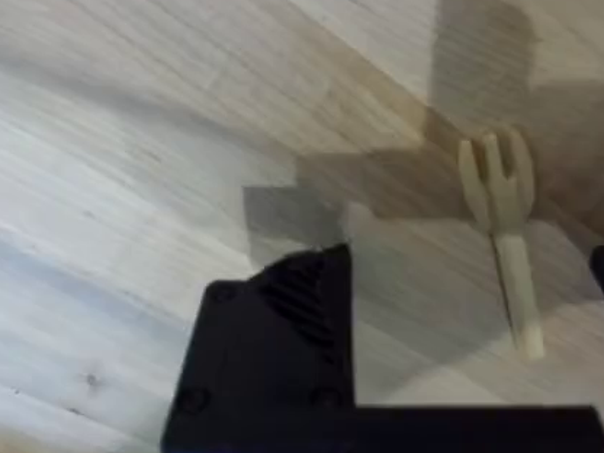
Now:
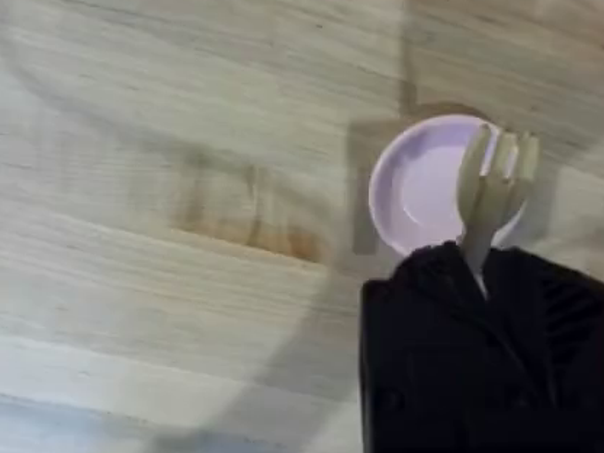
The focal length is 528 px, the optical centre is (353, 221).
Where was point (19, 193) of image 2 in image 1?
[319, 35]
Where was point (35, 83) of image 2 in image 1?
out of view
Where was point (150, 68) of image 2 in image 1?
out of view
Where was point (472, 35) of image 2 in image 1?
out of view
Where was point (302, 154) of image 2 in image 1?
out of view
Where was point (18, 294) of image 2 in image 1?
[232, 175]
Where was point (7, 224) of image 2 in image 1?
[276, 74]
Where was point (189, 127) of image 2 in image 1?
out of view
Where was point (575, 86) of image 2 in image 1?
out of view
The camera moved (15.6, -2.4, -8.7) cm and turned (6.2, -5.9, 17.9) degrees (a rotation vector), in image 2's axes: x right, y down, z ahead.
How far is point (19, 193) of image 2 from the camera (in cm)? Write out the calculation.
Same point in image 1: (319, 35)
Lens distortion: small
Without the rotation = (319, 35) rotated by (-6.2, 5.9, -17.9) degrees = (328, 107)
Shift in x = 328 - 19 = 309 px
Pixels from centre = 328 - 353 = -25 px
Depth = (focal length * move right - pixels from centre * move ahead) / shift = (528 * 15.6 - (-25) * (-8.7)) / 309 = (8236.8 - 217.5) / 309 = 8019.3 / 309 = 26.0 cm
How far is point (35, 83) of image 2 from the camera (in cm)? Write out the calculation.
Same point in image 1: out of view, so can't triangulate
Estimated depth ~ 23.9 cm
